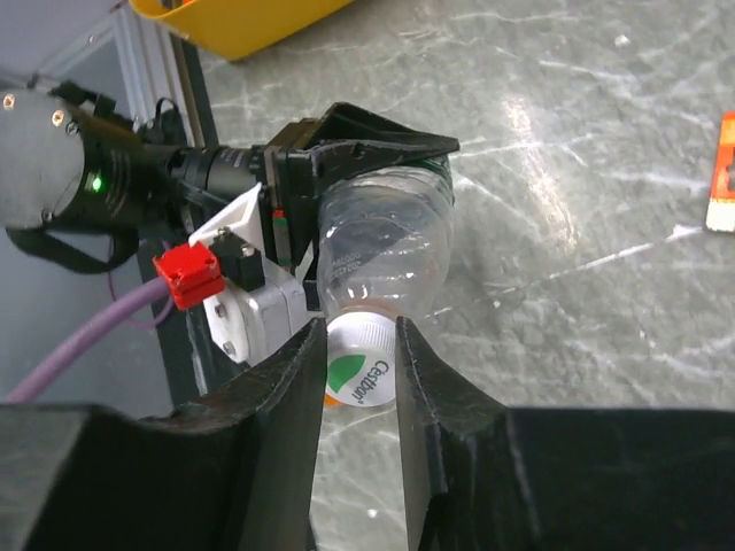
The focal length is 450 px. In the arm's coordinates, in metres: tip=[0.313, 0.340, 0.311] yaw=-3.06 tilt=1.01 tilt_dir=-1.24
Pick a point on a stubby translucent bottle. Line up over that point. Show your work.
Stubby translucent bottle: pixel (384, 218)
Where the gripper would land: (360, 328)
Offset right in the picture ≈ -0.008 m (measured in the arm's xy plane; from this camera angle, the point appears right of the landing spot)
Offset up in the picture ≈ 0.046 m
Picture right, in the arm's axes = (cos(yaw), sin(yaw)) = (cos(-3.06), sin(-3.06)) = (-0.997, -0.082)
Picture up, in the arm's axes = (-sin(yaw), cos(yaw)) = (0.082, -0.997)
Move = offset right * picture right + offset up * picture up = -0.008 * (-0.997, -0.082) + 0.046 * (0.082, -0.997) = (0.012, -0.045) m
Goal = tip + move = (0.313, 0.340) + (0.012, -0.045) = (0.325, 0.295) m
Length of the move = sqrt(0.012^2 + (-0.045)^2) = 0.047 m
Already lined up (within 0.02 m)? 0.047 >= 0.02, so no
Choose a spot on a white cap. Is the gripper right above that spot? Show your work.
White cap: pixel (361, 344)
Where the gripper would land: (360, 328)
Offset right in the picture ≈ 0.002 m
Offset up in the picture ≈ -0.005 m
Picture right, in the arm's axes = (cos(yaw), sin(yaw)) = (cos(-3.06), sin(-3.06)) = (-0.997, -0.082)
Picture up, in the arm's axes = (-sin(yaw), cos(yaw)) = (0.082, -0.997)
Move = offset right * picture right + offset up * picture up = 0.002 * (-0.997, -0.082) + (-0.005) * (0.082, -0.997) = (-0.002, 0.005) m
Goal = tip + move = (0.313, 0.340) + (-0.002, 0.005) = (0.311, 0.345) m
Length of the move = sqrt((-0.002)^2 + 0.005^2) = 0.005 m
Lined up (within 0.02 m)? 0.005 < 0.02, so yes
